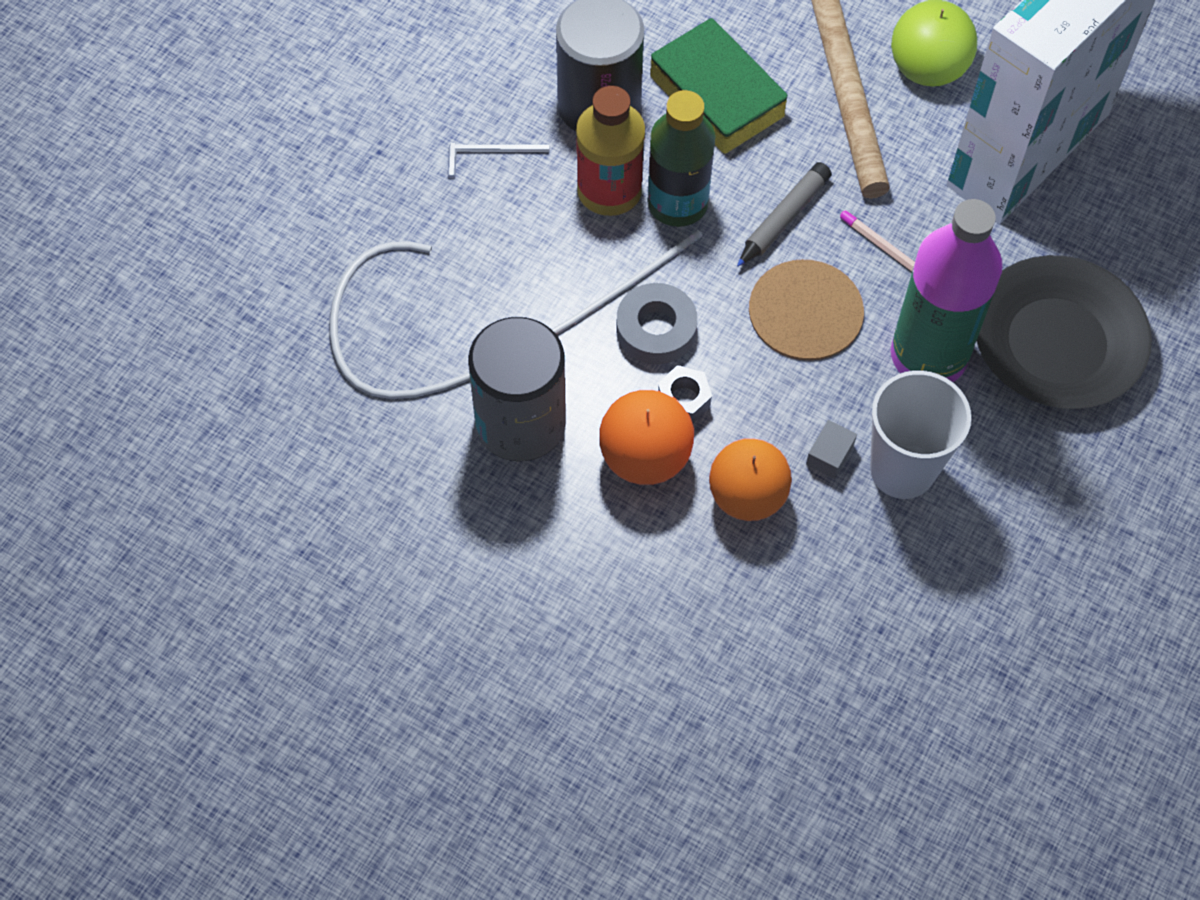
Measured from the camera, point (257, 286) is 1.58 m away.
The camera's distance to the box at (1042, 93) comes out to 1.46 m.
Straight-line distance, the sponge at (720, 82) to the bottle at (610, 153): 0.16 m.
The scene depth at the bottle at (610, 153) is 1.54 m.
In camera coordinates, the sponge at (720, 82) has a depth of 1.64 m.
